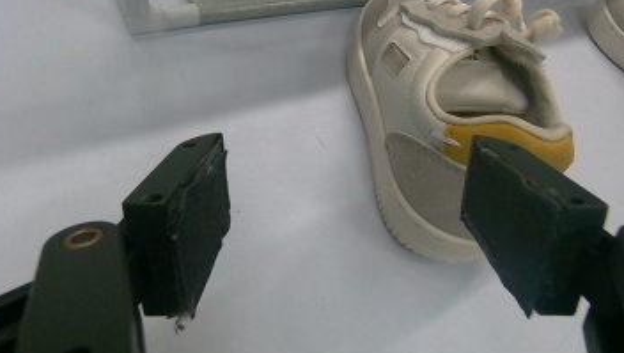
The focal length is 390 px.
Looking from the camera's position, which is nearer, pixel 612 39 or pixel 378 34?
pixel 378 34

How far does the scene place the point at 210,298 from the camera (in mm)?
136

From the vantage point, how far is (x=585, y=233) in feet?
0.233

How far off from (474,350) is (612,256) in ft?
0.320

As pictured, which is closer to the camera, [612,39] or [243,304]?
[243,304]

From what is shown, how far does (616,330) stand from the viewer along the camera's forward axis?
0.062 meters

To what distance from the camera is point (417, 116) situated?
13.9cm

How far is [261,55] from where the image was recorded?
205 mm

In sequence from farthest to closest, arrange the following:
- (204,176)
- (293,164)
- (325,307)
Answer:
(293,164)
(325,307)
(204,176)

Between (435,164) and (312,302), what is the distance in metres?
0.067

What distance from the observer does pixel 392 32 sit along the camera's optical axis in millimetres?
173

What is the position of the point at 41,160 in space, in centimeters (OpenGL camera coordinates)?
(-10.3, 0.6, -14.8)

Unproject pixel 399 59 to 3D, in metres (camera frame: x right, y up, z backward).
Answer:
(0.038, 0.050, -0.162)

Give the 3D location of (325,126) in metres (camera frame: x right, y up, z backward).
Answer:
(0.007, 0.025, -0.189)

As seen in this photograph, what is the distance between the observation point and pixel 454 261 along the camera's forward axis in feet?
0.521

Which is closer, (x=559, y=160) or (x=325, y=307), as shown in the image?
(x=559, y=160)

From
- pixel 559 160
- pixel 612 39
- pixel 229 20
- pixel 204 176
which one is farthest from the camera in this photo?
pixel 612 39

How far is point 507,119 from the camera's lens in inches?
4.58

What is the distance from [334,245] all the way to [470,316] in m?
0.062

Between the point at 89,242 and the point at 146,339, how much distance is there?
0.067m

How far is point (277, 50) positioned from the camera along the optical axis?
8.25 inches

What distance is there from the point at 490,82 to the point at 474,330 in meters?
0.101

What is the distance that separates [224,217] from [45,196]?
0.270 ft
